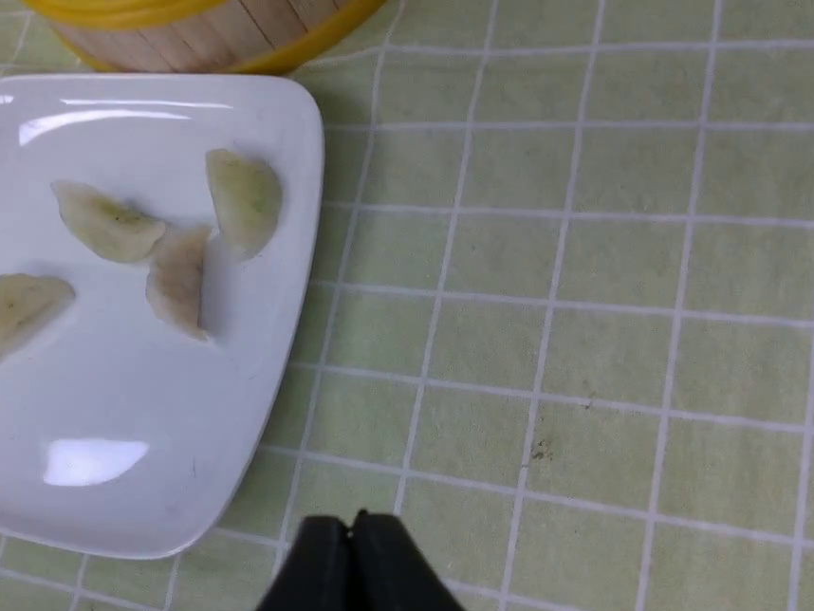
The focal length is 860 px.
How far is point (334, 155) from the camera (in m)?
0.406
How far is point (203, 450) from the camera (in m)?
0.380
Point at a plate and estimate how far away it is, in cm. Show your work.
Position in the image: (74, 398)
Endpoints: (19, 538), (173, 75)
Size in pixels = √((173 - 19)² + (538 - 75)²) = 488 px
Actual size ≈ 24.0 cm
Depth = focal length × actual size / size in pixels = 860 × 24.0 / 488 = 42.3 cm
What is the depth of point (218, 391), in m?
0.386
